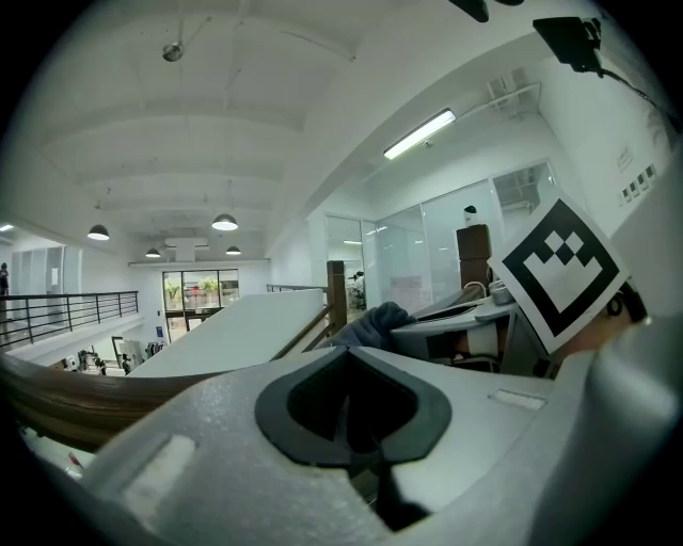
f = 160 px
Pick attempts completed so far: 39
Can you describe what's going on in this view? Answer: This is a wide fisheye view from an upper level of a bright, white-walled building, with a grey and black gripper part filling the foreground. A black-and-white square marker stands at the right near some glass partitions, and a railing and a lower floor can be seen to the left. Dome-shaped lamps hang from the high ceiling.
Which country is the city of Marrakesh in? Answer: Marrakesh is in Morocco.
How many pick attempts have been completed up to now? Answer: So far, 39 pick attempts have been completed.
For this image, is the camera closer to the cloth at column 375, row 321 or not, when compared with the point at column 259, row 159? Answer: Yes
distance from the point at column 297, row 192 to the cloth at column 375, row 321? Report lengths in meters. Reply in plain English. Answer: I'd say 2.63 meters.
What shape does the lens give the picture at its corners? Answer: Dark, rounded fisheye corners
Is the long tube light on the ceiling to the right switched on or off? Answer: The tube light is switched on.
